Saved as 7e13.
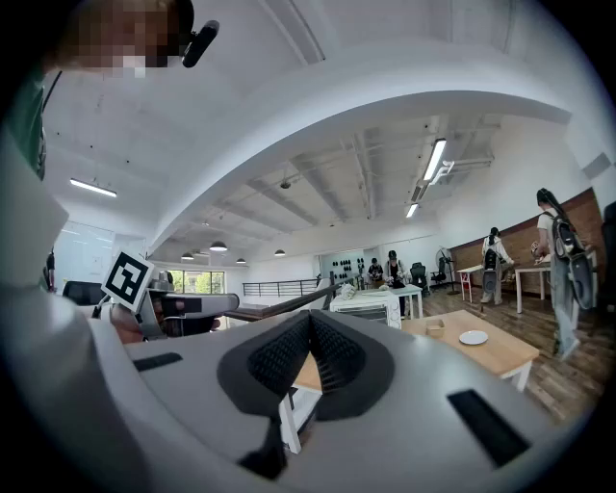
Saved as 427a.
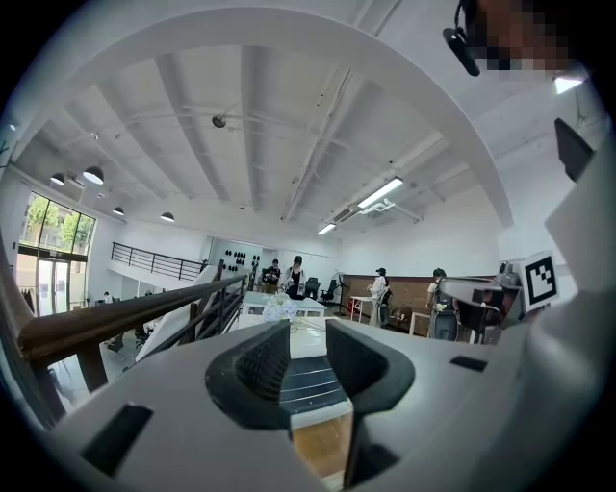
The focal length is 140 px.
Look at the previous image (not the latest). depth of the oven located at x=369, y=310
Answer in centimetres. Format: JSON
{"answer_cm": 84}
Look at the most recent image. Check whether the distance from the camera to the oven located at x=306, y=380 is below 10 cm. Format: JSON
{"answer": false}
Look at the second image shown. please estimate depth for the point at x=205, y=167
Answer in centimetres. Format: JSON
{"answer_cm": 340}
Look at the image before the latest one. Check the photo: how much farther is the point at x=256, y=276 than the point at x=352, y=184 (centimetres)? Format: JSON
{"answer_cm": 328}
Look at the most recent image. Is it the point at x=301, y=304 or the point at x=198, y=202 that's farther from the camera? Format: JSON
{"answer": "point at x=198, y=202"}
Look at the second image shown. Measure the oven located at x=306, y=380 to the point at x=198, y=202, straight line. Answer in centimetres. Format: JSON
{"answer_cm": 710}
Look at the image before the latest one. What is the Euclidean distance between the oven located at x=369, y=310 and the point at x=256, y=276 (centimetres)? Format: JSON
{"answer_cm": 745}
